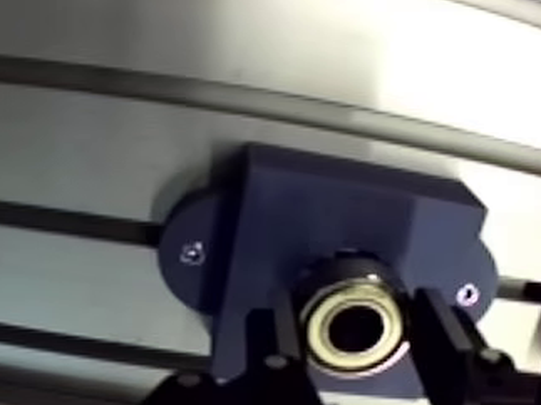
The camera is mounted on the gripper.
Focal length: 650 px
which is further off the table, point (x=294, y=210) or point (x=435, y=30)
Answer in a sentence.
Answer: Of point (x=294, y=210) and point (x=435, y=30), point (x=294, y=210) is higher.
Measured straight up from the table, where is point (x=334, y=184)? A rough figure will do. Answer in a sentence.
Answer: Relative to the table, the height of point (x=334, y=184) is 1 inch.
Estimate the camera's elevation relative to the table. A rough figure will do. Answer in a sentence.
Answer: The lens's height over the table is 8 inches.
